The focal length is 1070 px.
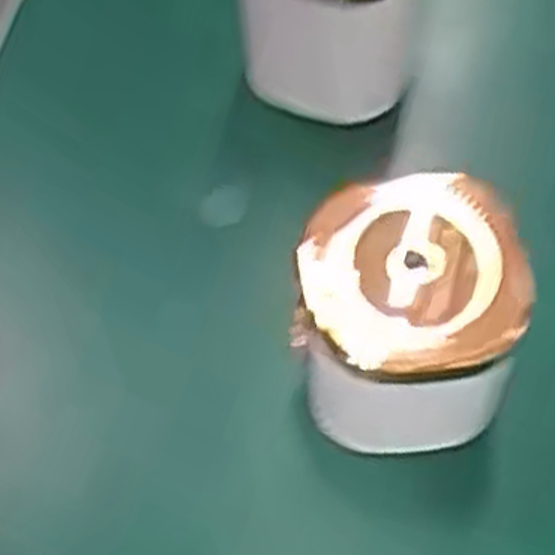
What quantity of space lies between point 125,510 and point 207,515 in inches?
1.38

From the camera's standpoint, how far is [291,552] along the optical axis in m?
0.41

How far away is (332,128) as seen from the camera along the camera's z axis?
1.212 ft

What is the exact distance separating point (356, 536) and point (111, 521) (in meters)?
0.10

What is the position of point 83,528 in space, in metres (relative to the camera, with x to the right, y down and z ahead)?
(-0.079, 0.103, 0.435)

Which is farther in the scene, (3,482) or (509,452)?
(3,482)

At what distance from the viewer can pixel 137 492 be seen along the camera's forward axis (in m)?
0.42

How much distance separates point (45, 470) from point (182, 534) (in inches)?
2.40

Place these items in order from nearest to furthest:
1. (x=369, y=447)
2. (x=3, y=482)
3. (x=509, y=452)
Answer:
(x=369, y=447)
(x=509, y=452)
(x=3, y=482)

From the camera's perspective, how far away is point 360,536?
1.317 feet

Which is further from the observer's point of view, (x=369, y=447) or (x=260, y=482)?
(x=260, y=482)

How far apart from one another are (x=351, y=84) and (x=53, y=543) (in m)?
0.23

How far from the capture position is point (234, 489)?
1.349 ft

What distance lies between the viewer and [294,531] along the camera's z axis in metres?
0.41

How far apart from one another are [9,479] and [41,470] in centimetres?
1.6

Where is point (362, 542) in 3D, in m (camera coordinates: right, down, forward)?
(0.032, 0.101, 0.402)

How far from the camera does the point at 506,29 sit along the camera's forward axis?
1.265ft

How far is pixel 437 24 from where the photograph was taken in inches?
15.58

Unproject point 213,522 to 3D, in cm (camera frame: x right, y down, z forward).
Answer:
(-2.5, 9.7, 42.0)

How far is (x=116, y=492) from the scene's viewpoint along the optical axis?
0.43m

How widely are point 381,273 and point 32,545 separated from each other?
0.24 m

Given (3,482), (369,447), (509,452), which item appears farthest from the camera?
(3,482)
